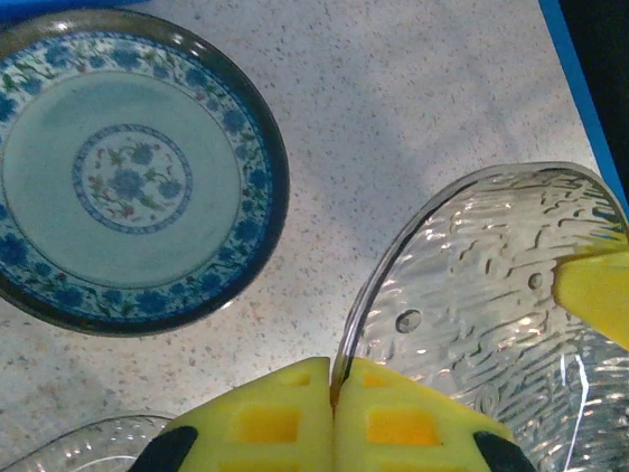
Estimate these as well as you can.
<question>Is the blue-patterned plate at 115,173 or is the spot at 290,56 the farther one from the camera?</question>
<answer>Between the blue-patterned plate at 115,173 and the spot at 290,56, the more distant from the lens is the spot at 290,56.</answer>
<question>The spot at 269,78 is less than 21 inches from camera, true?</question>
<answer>Yep</answer>
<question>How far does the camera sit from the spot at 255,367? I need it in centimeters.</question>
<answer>Relative to the camera, the spot at 255,367 sits at a depth of 24.1 centimeters.</answer>
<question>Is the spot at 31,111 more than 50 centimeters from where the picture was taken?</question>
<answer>Nope</answer>
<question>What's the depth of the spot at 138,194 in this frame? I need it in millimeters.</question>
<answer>The camera sees the spot at 138,194 at a depth of 212 millimeters.</answer>
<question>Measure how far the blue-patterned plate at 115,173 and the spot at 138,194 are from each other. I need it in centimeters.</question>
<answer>The direct distance between the blue-patterned plate at 115,173 and the spot at 138,194 works out to 1.4 centimeters.</answer>
